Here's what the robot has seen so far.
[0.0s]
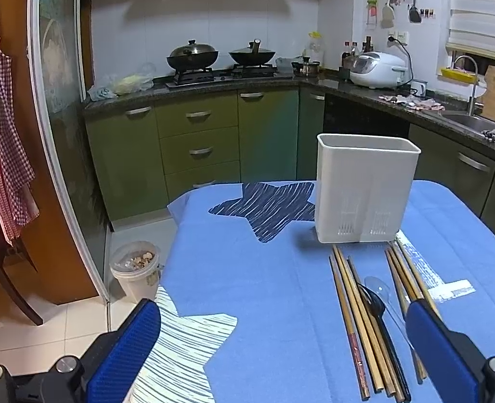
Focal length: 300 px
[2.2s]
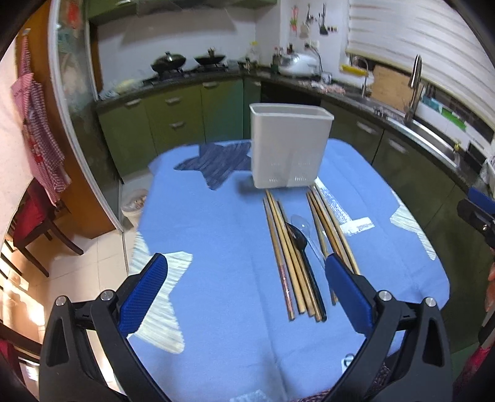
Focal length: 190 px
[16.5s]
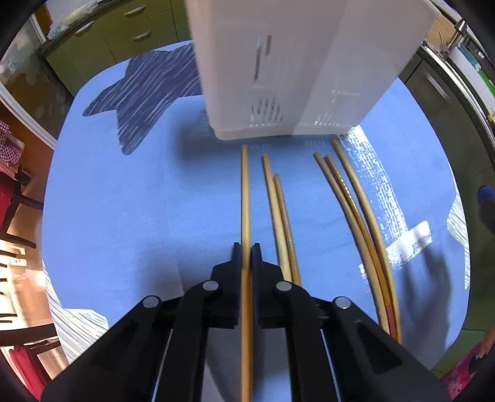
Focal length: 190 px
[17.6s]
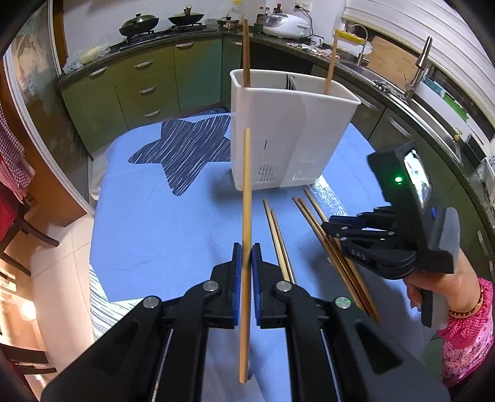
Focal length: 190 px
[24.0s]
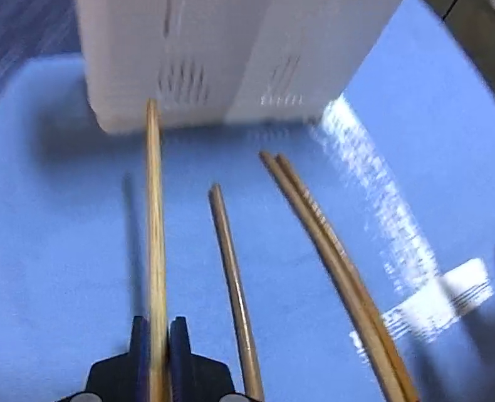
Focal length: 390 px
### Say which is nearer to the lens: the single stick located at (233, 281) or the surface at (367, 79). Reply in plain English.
Closer: the single stick located at (233, 281)

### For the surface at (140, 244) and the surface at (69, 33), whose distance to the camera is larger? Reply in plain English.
The farther one is the surface at (69, 33).

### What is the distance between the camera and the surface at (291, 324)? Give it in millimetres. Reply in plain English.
The camera is 169mm from the surface at (291, 324).

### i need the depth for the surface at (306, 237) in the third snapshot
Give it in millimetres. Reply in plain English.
Depth: 134mm.

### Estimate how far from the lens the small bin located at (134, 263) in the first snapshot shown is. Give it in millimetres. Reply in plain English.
That's 1279mm.

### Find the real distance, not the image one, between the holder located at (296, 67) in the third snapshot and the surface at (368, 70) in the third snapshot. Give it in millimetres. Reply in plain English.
~49mm

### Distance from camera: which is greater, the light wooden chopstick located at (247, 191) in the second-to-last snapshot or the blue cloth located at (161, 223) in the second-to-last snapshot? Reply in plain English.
the blue cloth

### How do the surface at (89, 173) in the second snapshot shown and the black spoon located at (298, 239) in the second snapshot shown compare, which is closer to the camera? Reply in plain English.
The black spoon located at (298, 239) in the second snapshot shown, I think.

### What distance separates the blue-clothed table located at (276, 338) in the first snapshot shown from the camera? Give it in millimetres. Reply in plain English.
About 301mm from the camera.

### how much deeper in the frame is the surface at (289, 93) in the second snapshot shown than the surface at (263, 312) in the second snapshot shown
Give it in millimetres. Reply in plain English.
848mm.

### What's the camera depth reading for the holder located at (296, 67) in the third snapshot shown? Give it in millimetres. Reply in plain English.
Looks like 83mm.

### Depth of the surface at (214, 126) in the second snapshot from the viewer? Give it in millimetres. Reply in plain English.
About 1653mm.

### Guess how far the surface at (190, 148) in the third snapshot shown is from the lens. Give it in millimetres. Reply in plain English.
151mm.

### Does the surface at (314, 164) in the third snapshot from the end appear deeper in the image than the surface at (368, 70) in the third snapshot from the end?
Yes

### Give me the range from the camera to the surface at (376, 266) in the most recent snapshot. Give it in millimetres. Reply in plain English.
About 195mm.

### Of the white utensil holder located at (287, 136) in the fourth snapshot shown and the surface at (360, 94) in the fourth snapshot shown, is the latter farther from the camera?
Yes

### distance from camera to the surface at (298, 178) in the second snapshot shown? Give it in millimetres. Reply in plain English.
Estimated at 374mm.

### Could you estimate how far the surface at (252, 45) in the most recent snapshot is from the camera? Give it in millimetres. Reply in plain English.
154mm, roughly.

